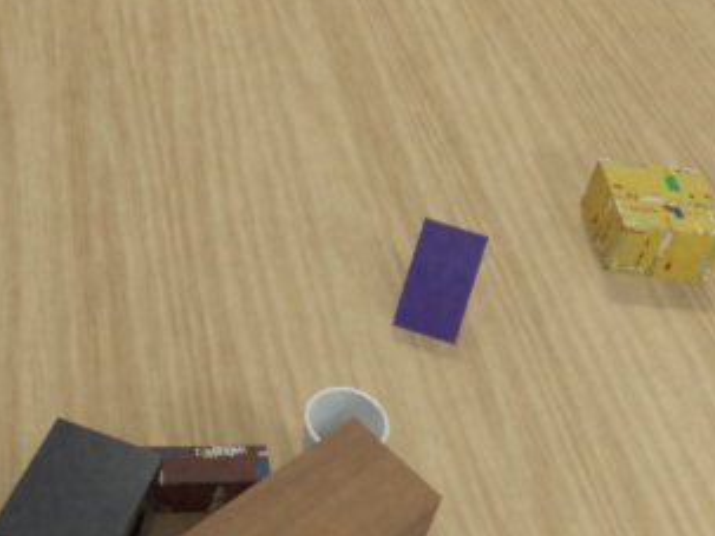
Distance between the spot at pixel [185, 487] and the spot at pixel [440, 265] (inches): 9.0
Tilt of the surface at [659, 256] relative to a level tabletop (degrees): 90
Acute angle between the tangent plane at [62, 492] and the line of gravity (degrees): 90
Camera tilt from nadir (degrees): 48
